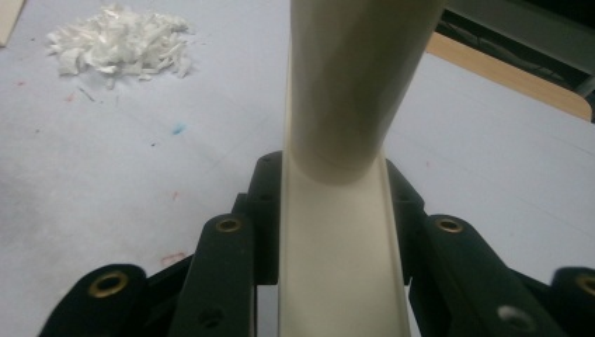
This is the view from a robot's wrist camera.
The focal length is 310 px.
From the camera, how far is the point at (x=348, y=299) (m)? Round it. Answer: 0.07 m
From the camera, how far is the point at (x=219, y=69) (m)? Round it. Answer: 0.29 m
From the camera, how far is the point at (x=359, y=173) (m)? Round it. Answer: 0.09 m
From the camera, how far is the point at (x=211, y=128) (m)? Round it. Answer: 0.25 m
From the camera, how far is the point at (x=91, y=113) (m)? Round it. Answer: 0.24 m
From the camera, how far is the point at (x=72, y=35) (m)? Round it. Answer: 0.26 m
